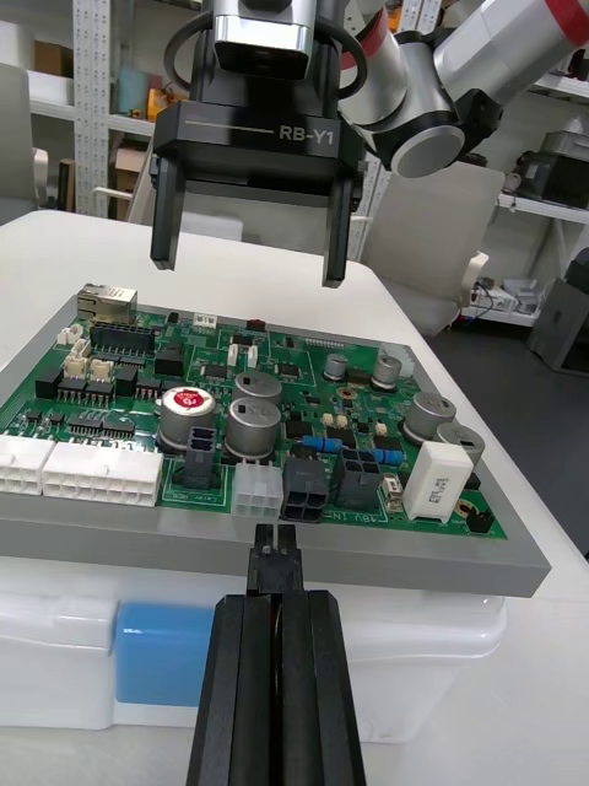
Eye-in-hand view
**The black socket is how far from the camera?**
About 141 mm.

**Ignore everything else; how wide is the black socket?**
Something like 13 mm.

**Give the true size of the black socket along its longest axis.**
It measures roughly 19 mm.

